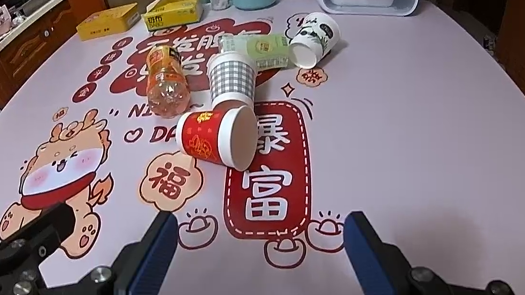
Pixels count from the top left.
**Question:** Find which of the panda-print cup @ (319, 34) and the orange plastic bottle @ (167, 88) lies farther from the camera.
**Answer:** The panda-print cup is more distant.

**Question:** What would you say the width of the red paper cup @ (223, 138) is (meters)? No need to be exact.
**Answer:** The red paper cup @ (223, 138): about 0.06 m.

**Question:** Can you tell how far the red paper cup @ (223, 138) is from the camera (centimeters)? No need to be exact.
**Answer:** Approximately 30 cm.

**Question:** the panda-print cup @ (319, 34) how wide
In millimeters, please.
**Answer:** Looks like 58 mm.

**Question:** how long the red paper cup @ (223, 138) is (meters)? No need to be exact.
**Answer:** It's 0.09 m long.

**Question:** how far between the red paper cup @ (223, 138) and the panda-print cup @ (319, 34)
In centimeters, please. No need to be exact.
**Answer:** About 26 cm apart.

